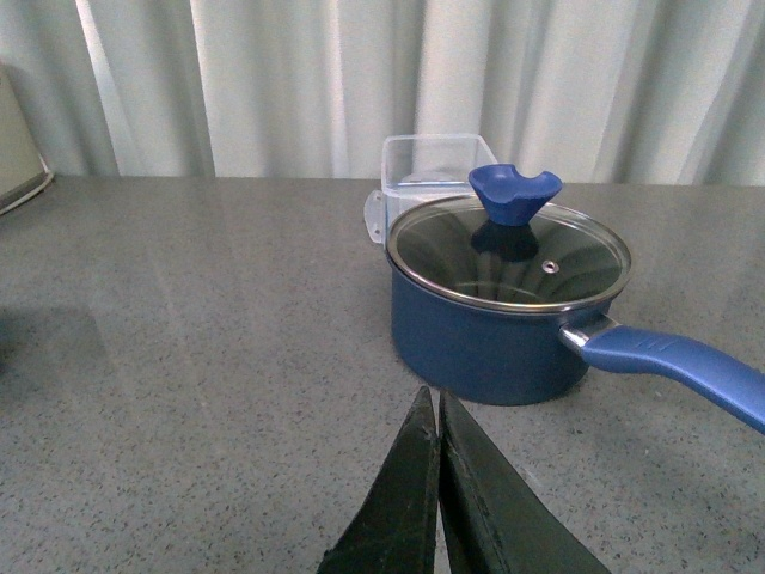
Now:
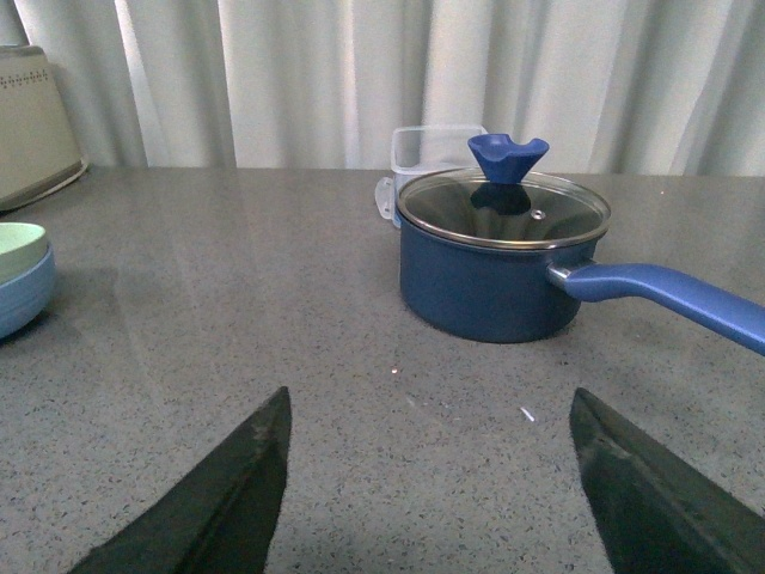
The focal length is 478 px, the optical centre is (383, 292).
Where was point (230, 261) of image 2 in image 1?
[203, 296]
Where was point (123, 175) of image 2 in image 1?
[91, 186]
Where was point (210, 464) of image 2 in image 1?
on the gripper
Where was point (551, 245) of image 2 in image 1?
[566, 307]
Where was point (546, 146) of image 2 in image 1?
[559, 183]
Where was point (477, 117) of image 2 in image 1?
[475, 124]
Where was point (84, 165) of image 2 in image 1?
[49, 175]
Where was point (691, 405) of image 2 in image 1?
[724, 490]
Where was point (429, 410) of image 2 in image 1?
hidden
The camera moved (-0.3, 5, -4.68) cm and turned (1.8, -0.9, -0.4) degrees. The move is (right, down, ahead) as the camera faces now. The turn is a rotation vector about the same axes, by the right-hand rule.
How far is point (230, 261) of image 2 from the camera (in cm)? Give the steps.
Match in image 1: (203, 296)
Lens distortion: small
With the camera's turn undone = (203, 296) rotated by (-1.8, 0.9, 0.4) degrees = (211, 310)
Shift in y = 310 − 261 = 49 px
Pixels from centre = 310 − 292 = 18 px
Depth = (focal length × move down − pixels from centre × move ahead) / shift = (478 × 5 − 18 × (-4.68)) / 49 = (2390 − (-84.24)) / 49 = 2474.24 / 49 = 50.5 cm
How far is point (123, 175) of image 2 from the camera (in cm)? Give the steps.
Match in image 1: (91, 186)
Lens distortion: small
With the camera's turn undone = (91, 186) rotated by (-1.8, 0.9, 0.4) degrees = (104, 201)
Shift in y = 201 − 175 = 26 px
Pixels from centre = 201 − 292 = -91 px
Depth = (focal length × move down − pixels from centre × move ahead) / shift = (478 × 5 − (-91) × (-4.68)) / 26 = (2390 − 425.88) / 26 = 1964.12 / 26 = 75.5 cm
